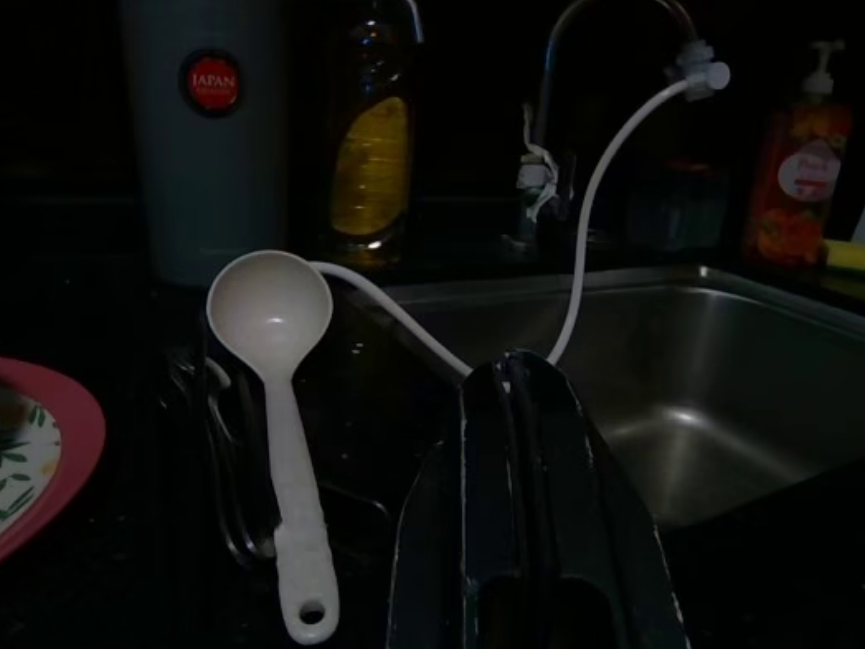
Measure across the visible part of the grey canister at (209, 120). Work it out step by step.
Physical size ~ 10.6 cm
Endpoints: (134, 120), (283, 120)
Apparent size = 283 - 134 = 149 px
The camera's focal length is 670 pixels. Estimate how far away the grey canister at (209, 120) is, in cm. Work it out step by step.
Distance = focal length * physical size / apparent size = 670 * 10.6 / 149 = 47.7 cm
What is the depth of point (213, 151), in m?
0.487
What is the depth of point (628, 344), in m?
0.791
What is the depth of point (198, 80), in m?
0.467
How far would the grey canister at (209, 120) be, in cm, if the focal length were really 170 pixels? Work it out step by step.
Distance = focal length * physical size / apparent size = 170 * 10.6 / 149 = 12.1 cm
